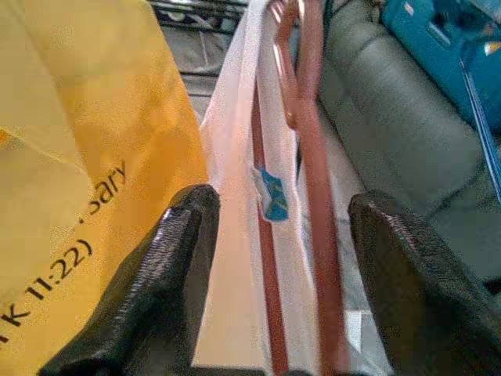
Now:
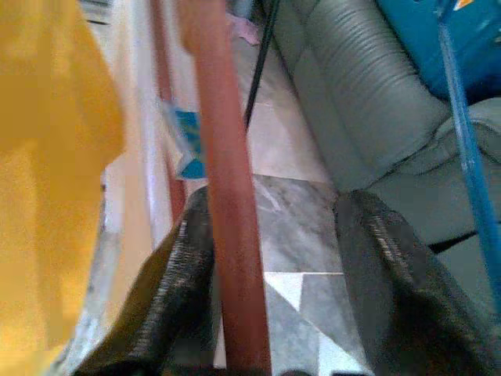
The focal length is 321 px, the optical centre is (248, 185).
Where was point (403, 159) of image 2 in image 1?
[452, 193]
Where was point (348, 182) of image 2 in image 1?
hidden
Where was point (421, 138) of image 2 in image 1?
[468, 171]
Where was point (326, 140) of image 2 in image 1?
[373, 180]
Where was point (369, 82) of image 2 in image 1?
[410, 123]
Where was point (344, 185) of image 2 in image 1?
hidden
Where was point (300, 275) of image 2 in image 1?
[356, 314]
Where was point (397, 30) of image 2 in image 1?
[433, 76]
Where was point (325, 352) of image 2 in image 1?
out of view
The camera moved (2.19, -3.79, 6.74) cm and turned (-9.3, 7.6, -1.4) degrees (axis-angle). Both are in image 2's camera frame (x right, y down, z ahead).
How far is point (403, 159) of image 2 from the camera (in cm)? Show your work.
In image 1: (452, 193)
Lens distortion: small
With the camera's turn undone = (452, 193) rotated by (9.3, -7.6, 1.4) degrees = (398, 146)
Disparity in y = 146 - 159 = -13 px
Pixels from centre = 146 - 185 = -39 px
Depth = (focal length × move down - pixels from centre × move ahead) / disparity = (321 × (-3.79) - (-39) × 6.74) / (-13) = (-1216.59 - (-262.86)) / (-13) = -953.73 / (-13) = 73.4 cm
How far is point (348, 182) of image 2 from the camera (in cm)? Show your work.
In image 1: hidden, so can't triangulate
Depth ≈ 88.9 cm
